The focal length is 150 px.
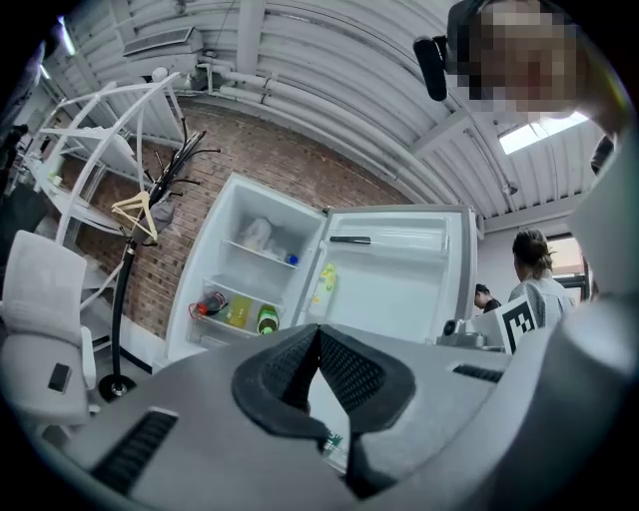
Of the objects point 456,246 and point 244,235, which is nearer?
point 456,246

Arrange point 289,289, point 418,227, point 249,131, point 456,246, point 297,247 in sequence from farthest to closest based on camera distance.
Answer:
point 249,131
point 297,247
point 289,289
point 418,227
point 456,246

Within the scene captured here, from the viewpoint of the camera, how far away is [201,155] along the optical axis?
39.88 inches

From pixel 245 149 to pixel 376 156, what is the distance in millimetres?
1315

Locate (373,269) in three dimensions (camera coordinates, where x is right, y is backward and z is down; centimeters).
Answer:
(15.5, -41.9, 4.5)

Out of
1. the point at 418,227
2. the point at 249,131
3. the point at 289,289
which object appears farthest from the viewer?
the point at 249,131

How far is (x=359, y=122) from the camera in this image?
3.547 feet

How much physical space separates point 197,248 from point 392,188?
2.017 metres

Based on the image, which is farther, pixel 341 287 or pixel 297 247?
pixel 297 247

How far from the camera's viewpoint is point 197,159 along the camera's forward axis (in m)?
0.999

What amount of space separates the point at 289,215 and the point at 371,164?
1363mm

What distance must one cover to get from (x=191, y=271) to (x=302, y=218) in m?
0.527

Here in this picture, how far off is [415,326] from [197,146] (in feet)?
6.414

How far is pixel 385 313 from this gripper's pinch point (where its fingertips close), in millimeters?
313

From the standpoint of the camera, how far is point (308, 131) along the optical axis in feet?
4.369

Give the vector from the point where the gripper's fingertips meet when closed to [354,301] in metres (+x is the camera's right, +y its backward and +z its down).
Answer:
(0.093, -0.310, 0.085)

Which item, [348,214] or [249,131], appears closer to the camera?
[348,214]

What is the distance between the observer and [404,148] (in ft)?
4.533

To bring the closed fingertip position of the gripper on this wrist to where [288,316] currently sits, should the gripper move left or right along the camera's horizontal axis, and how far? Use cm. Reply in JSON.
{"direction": "left", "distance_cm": 15.2}

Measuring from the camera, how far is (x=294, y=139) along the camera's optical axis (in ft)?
4.387

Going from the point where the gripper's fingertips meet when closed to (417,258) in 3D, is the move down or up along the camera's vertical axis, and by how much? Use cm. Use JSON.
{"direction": "up", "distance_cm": 4.1}

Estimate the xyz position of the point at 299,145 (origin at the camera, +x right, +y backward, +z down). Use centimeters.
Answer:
(-21.5, -134.6, -112.2)

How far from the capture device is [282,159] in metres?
1.267

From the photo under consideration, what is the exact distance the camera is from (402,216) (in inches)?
16.70

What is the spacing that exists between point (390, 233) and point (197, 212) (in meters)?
1.335

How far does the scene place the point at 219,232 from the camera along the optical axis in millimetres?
606

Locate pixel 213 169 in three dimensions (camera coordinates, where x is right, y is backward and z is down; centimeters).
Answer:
(-92.7, -104.7, -74.0)
